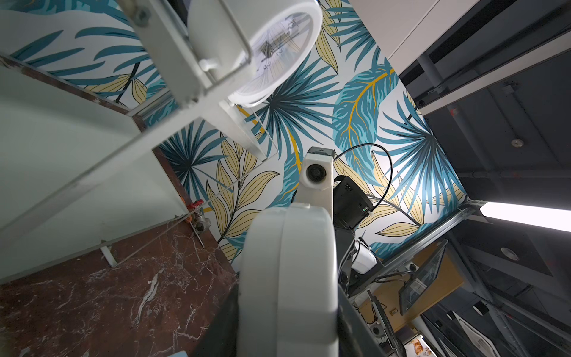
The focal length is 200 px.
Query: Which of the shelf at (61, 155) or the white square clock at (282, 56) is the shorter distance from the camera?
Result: white square clock
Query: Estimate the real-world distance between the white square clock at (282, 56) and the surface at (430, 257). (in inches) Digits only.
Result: 30.5
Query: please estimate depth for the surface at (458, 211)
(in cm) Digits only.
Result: 79.3
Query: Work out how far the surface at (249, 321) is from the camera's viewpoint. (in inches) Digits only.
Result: 2.9
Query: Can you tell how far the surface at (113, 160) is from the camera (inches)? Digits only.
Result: 3.1
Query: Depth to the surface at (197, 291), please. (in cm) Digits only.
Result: 52.1
